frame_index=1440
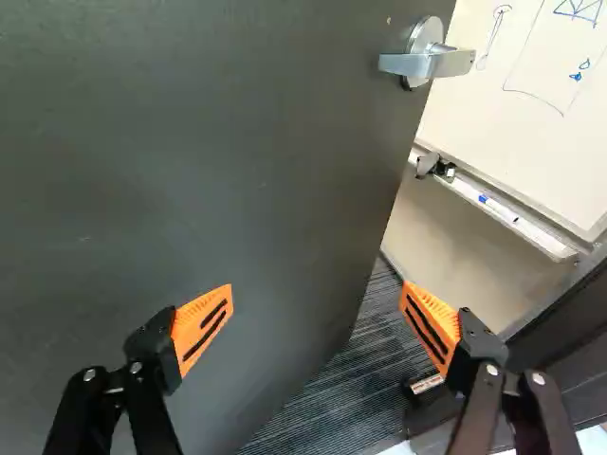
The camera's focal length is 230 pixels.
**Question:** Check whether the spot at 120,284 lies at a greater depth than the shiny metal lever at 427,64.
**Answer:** no

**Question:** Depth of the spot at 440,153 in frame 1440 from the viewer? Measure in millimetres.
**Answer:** 797 mm

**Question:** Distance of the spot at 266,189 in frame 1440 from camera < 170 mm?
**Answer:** no

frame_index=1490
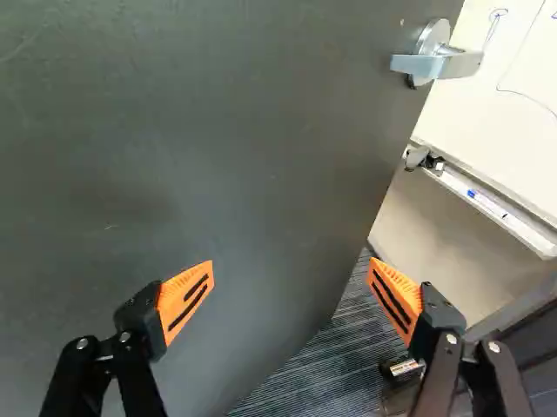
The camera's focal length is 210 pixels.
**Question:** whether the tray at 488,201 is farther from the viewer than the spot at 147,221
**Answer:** yes

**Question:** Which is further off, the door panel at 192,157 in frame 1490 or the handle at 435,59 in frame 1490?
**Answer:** the handle

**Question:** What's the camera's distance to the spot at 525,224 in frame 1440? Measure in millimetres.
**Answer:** 581 mm

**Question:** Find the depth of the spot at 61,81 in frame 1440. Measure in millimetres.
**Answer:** 124 mm

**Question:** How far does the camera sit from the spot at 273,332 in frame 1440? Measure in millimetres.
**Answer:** 465 mm

